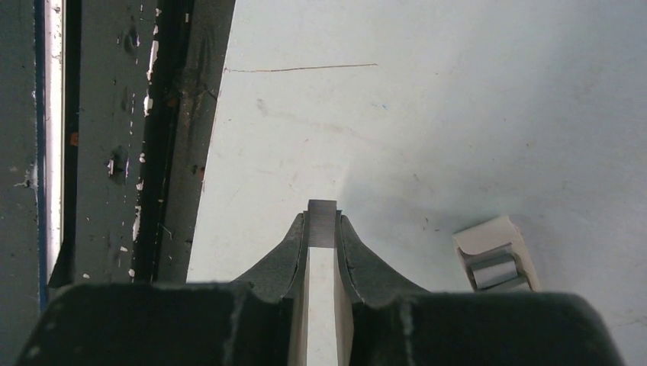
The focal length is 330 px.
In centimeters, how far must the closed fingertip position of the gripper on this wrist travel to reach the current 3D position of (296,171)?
4.1

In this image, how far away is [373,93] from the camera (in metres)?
0.163

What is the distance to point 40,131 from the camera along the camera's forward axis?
18.3cm

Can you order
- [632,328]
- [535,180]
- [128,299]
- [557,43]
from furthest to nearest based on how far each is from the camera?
1. [632,328]
2. [535,180]
3. [557,43]
4. [128,299]

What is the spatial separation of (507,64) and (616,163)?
0.248 ft

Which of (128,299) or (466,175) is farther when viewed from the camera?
(466,175)

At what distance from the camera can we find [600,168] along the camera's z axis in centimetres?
16.3

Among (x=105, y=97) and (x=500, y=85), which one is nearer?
(x=500, y=85)

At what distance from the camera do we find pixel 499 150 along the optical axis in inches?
6.50

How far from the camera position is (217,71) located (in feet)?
0.587

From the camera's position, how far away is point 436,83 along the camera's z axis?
15.8 centimetres

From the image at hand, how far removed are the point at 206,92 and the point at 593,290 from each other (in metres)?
0.247

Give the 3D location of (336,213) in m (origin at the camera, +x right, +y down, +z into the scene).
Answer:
(0.004, 0.013, 0.143)

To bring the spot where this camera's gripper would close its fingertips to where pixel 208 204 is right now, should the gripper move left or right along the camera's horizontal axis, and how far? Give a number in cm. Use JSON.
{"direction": "left", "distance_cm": 6.7}

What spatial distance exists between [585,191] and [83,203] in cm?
28.3

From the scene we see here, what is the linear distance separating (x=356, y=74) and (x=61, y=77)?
0.157 meters

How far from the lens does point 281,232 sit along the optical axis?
0.636 feet

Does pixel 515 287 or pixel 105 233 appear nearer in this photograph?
pixel 515 287

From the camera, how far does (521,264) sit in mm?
180

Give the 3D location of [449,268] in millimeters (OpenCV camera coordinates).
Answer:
(71, 50, 190)

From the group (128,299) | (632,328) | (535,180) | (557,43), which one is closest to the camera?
(128,299)

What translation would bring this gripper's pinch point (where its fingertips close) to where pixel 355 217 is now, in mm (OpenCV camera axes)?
(18, 3, 36)

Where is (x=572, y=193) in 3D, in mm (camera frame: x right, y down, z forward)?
(127, 5, 168)

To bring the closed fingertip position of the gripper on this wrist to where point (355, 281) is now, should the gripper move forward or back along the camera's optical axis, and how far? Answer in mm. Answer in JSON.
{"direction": "back", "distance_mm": 74}

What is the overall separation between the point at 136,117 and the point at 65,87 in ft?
0.134

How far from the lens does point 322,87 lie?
0.164 m

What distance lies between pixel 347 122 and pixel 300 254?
91 mm
